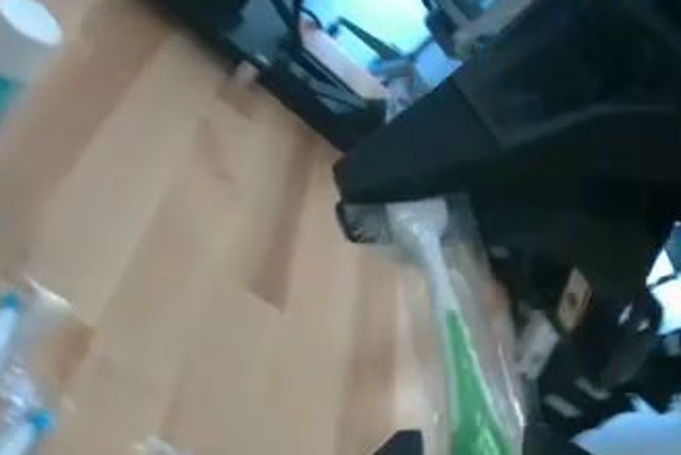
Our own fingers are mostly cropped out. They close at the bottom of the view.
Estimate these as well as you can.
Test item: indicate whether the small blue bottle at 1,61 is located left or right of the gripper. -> left
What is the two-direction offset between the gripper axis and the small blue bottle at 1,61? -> left 6.1 inches and up 2.5 inches
